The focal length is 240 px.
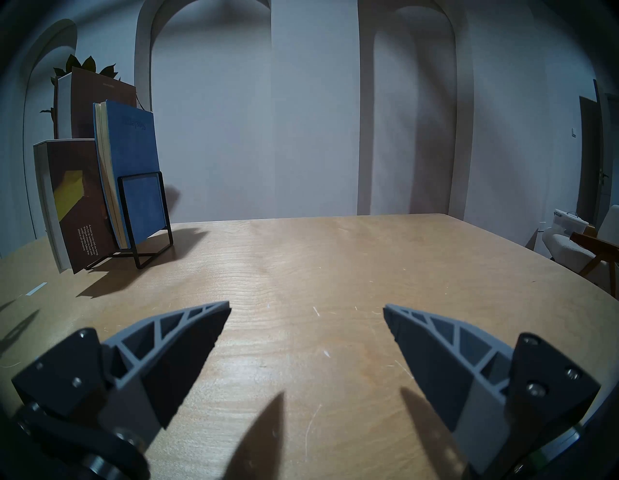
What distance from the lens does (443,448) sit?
0.352 ft

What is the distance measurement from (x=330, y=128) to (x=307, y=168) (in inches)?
10.34

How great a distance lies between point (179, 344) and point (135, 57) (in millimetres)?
1748

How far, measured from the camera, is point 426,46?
136.1 centimetres

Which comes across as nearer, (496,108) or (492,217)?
(496,108)

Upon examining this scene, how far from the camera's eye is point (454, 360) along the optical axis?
0.217 feet

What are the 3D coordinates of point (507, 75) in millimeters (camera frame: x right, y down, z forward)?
(1414, -1163, 1267)

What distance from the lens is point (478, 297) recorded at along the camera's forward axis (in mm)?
251

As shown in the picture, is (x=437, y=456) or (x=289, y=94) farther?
(x=289, y=94)

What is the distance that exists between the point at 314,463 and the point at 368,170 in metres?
1.658

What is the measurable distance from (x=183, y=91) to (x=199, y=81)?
0.387 ft

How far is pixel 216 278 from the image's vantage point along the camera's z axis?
0.316 m

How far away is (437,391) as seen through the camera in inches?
2.85

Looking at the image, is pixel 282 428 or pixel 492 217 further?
pixel 492 217

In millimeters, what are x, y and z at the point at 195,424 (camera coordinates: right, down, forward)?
(-69, 114, 128)

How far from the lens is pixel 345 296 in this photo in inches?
10.47

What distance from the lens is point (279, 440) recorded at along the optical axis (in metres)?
0.121

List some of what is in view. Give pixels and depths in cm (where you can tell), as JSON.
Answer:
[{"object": "shorter brown EVERO book", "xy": [73, 200], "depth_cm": 26.2}, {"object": "thin blue book", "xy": [133, 151], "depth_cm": 34.7}, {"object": "black wire rack", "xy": [147, 208]}]
